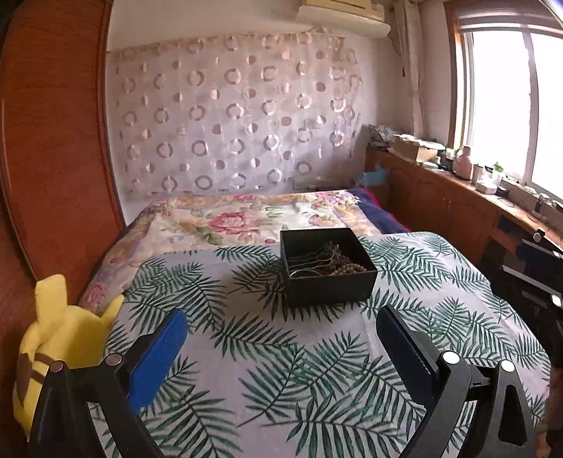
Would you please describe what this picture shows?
The picture shows a room seen from above a gripper, with an open dark container on a leaf-patterned surface, a flowery bedspread behind it, a patterned curtain, and wooden cabinets beside a window.
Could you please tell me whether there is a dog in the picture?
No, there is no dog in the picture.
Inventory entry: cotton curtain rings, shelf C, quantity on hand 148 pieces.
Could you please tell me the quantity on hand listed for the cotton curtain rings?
The listed quantity on hand is 148 pieces.
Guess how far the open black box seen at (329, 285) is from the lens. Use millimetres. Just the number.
307
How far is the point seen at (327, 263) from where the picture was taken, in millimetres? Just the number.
391
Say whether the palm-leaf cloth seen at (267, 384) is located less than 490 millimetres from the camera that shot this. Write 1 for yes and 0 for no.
1
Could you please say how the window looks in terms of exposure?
The window is overexposed and looks almost completely white.
